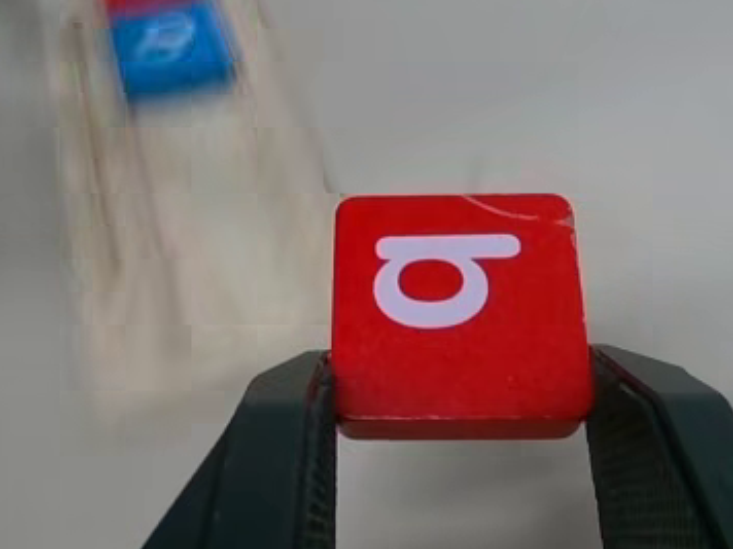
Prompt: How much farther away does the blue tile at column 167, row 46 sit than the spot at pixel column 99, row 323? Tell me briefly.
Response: Roughly 1.7 inches.

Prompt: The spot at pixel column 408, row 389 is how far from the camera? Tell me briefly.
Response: Roughly 3.7 inches from the viewpoint.

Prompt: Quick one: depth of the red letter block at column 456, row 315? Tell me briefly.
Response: 3.9 inches from the camera.

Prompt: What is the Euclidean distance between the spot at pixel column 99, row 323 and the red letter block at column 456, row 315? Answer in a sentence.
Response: They're about 4.7 inches apart.

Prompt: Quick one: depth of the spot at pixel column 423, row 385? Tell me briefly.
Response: Roughly 3.7 inches.

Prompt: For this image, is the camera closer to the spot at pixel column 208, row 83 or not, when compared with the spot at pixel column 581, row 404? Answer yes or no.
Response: No

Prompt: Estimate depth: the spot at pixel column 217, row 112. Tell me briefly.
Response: Roughly 9.3 inches from the viewpoint.

